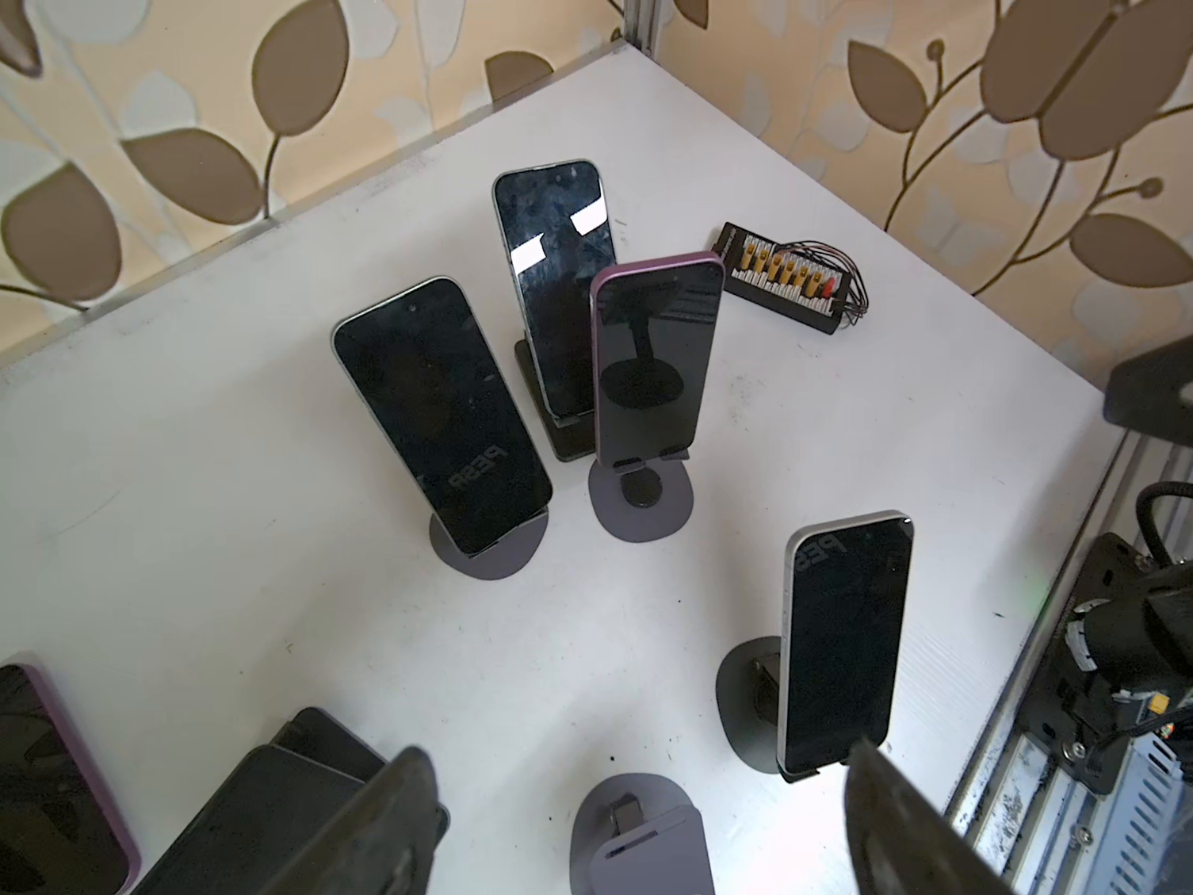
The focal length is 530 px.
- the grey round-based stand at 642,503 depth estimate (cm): 42
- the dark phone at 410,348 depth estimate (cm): 28
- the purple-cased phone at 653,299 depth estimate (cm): 27
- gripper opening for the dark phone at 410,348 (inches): 3
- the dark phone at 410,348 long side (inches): 6
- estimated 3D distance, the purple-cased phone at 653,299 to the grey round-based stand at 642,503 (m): 0.18
